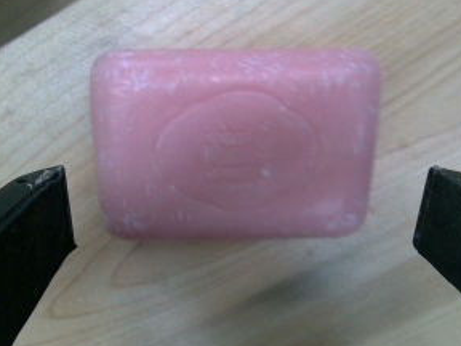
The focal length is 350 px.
Input: Does a 80 mm opening suffice to grasp the pink soap bar across its width? Return JSON.
Output: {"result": true}
Input: Whats the length of the pink soap bar
Report lengths in millimetres. Return JSON.
Output: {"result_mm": 74}
